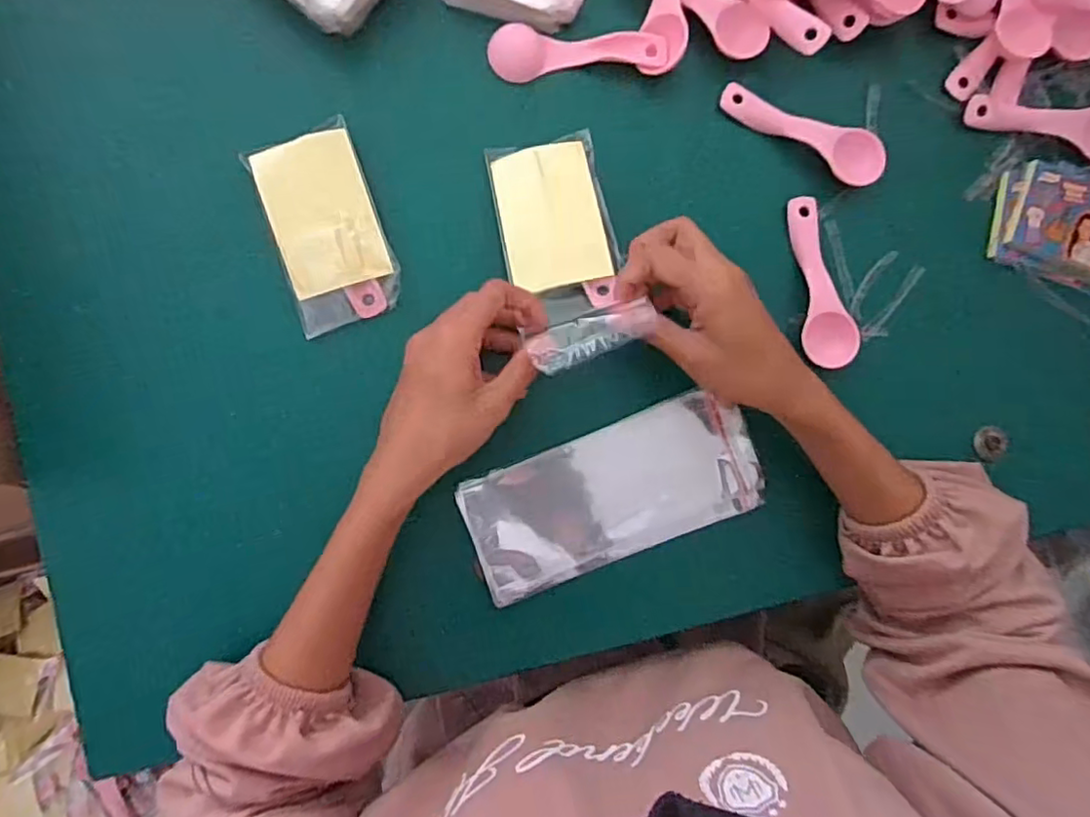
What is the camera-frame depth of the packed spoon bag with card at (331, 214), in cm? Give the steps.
Edge pixels: (295, 138), (359, 321)
True size parallel to the image plane: about 11.9 cm
Apparent size = sqrt((359 - 295)^2 + (321 - 138)^2) = 194 px
Focal length: about 620 px
Distance = focal length * true size / apparent size = 620 * 11.9 / 194 = 38.0 cm
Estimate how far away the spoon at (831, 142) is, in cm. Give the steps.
Edge pixels: (722, 90), (885, 171)
True size parallel to the image plane: about 12.0 cm
Apparent size = sqrt((885 - 722)^2 + (171 - 90)^2) = 182 px
Distance = focal length * true size / apparent size = 620 * 12.0 / 182 = 40.9 cm
